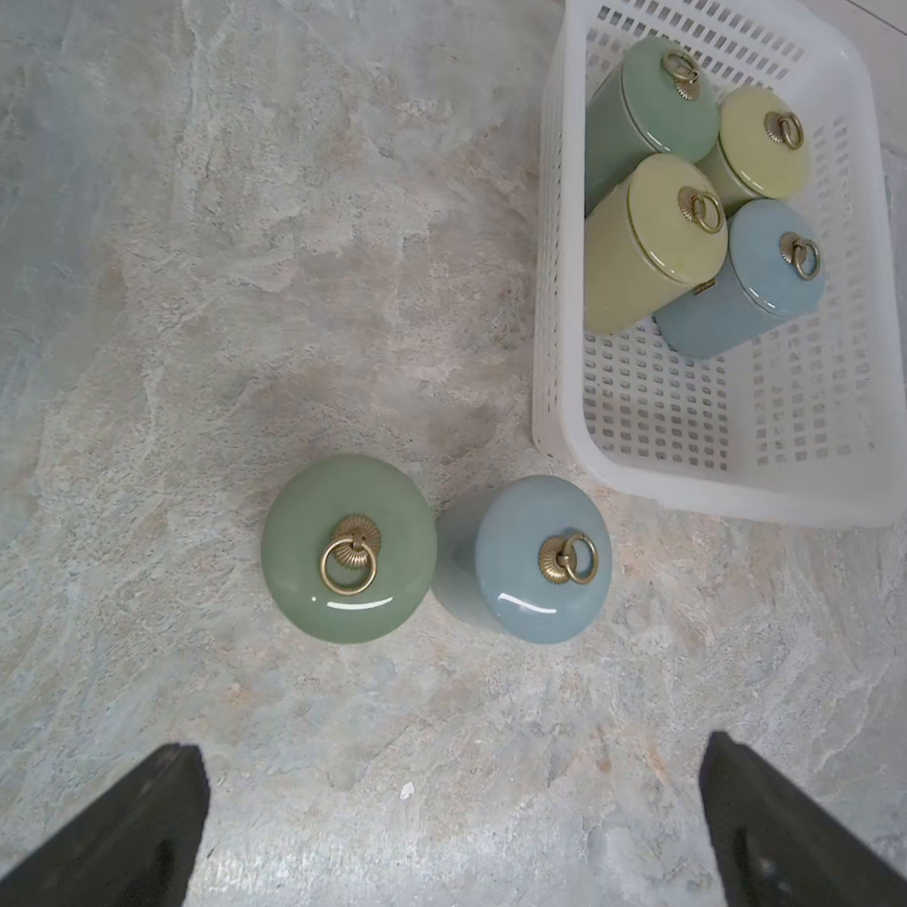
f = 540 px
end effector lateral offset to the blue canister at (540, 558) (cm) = 4.0 to the right
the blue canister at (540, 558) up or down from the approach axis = down
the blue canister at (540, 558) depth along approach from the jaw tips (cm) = 15.2
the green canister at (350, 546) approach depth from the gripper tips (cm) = 12.5
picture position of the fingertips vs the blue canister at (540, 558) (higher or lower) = lower
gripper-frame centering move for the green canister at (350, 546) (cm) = 4.5 to the left, then 4.8 down
